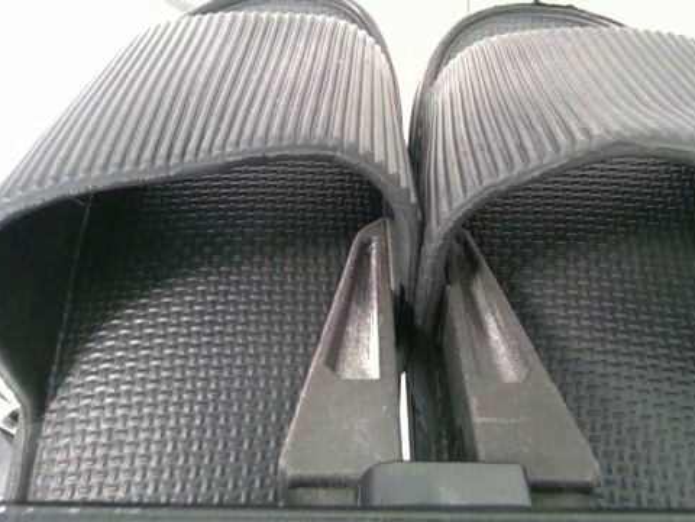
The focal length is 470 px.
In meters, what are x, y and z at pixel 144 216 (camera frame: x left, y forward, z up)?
(0.056, 0.134, 0.012)

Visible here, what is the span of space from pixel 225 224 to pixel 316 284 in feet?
0.106

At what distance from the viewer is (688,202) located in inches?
5.03

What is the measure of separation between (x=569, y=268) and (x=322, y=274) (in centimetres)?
6.6

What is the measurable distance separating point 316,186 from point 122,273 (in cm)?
5.3

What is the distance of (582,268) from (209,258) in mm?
100

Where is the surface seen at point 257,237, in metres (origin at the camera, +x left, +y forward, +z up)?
(0.024, 0.130, 0.007)

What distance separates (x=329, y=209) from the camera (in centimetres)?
13.1

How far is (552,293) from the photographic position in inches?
4.73

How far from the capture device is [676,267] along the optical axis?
0.401 feet

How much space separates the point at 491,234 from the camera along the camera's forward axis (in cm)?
12.8

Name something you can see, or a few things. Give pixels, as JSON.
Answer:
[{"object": "black slippers", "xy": [396, 173]}]

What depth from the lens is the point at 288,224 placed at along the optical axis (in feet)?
0.429

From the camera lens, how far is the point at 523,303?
4.67 inches

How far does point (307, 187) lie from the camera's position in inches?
5.18
